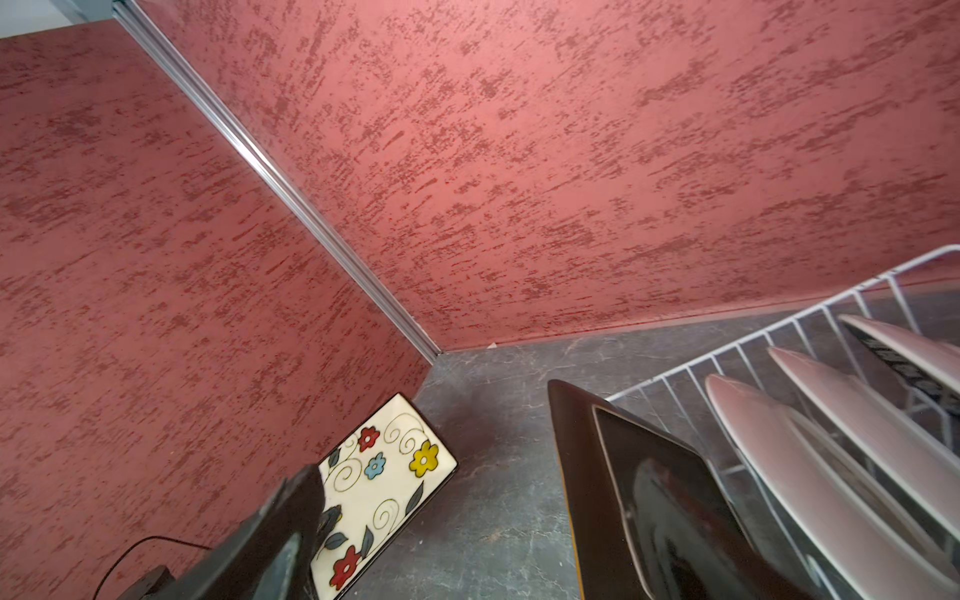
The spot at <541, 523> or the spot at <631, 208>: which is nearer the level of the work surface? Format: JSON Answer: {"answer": "spot at <541, 523>"}
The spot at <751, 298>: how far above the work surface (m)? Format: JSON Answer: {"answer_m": 0.000}
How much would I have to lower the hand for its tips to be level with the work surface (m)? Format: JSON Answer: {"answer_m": 0.362}
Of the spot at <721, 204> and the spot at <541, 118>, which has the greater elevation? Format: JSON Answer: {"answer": "spot at <541, 118>"}
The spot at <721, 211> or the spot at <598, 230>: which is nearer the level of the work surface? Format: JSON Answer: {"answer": "spot at <721, 211>"}
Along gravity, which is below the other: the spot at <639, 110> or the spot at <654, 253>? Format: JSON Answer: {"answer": "spot at <654, 253>"}
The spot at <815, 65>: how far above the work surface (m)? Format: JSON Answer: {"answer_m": 0.268}
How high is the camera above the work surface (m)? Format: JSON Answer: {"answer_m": 0.434}
